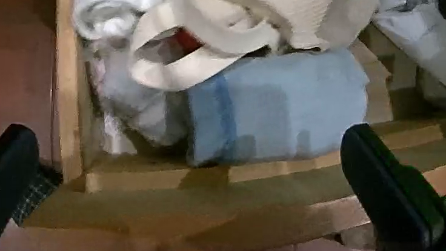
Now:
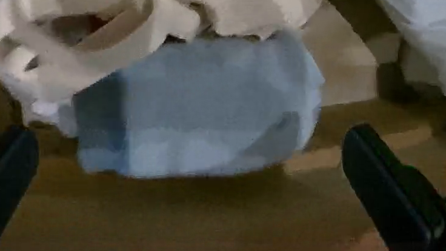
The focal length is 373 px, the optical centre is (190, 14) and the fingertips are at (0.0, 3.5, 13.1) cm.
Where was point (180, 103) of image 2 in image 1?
[268, 98]
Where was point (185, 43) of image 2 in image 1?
[267, 56]
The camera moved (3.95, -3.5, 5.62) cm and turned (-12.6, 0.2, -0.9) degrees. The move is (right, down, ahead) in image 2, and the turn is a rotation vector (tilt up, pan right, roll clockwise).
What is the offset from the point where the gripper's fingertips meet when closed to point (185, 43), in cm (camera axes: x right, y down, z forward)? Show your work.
In image 1: (267, 56)
Lens distortion: small
Corrected for the turn = (267, 56) rotated by (12.6, -0.2, 0.9) degrees = (266, -25)
Shift in x = 266 - 185 = 81 px
Pixels from centre = 266 - 190 = 76 px
Depth = (focal length * move right - pixels from centre * move ahead) / shift = (373 * 3.95 - 76 * 5.62) / 81 = (1473.35 - 427.12) / 81 = 1046.23 / 81 = 12.9 cm
Right of the camera = (x - centre x) * depth / focal length = (185 - 190) * 12.9 / 373 = -0.2 cm
Down from the camera = (y - centre y) * depth / focal length = (43 - 14) * 12.9 / 373 = 1.0 cm
Offset = (right, down, depth) - fingertips = (-0.2, 1.0, 12.9) - (0.0, 3.5, 13.1) = (-0.2, -2.5, -0.2) cm
Would the fingertips close on that exact spot? no
